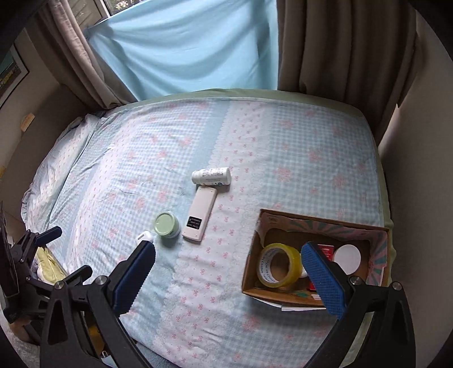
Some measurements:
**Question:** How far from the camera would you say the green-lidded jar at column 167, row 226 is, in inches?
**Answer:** Approx. 17.3 in.

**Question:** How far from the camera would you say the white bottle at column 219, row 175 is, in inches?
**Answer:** Approx. 18.3 in.

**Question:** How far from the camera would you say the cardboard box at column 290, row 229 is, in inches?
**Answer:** Approx. 15.0 in.

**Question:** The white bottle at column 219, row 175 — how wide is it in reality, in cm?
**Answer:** Approx. 4.7 cm.

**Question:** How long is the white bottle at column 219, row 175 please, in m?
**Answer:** Approx. 0.114 m.

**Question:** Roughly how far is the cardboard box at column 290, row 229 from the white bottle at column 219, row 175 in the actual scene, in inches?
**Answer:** Approx. 9.0 in.

